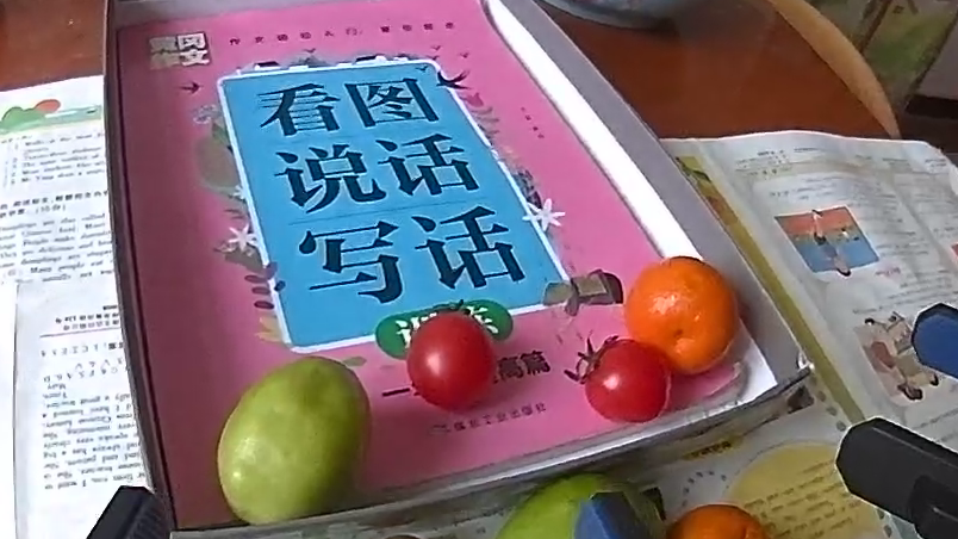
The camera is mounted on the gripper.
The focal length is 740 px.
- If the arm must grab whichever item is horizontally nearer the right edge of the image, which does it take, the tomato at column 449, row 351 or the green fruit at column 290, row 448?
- The tomato.
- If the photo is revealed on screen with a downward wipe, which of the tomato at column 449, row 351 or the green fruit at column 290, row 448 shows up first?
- The tomato.
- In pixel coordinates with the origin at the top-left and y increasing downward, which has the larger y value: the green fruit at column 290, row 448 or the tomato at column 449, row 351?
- The green fruit.
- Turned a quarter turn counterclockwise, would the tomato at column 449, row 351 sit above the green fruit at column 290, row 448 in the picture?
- Yes.
